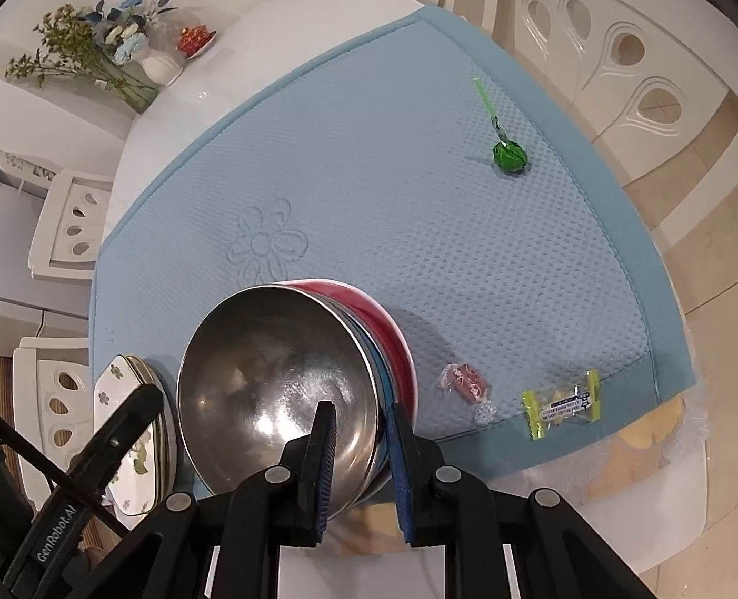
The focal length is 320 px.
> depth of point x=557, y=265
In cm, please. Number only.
18.3
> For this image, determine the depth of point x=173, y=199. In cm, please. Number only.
37.8
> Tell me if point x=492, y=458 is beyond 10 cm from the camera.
Yes.
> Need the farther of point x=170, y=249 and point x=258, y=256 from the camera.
point x=170, y=249
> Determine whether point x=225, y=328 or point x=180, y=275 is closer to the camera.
point x=225, y=328
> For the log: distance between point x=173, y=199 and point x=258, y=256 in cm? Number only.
22.3
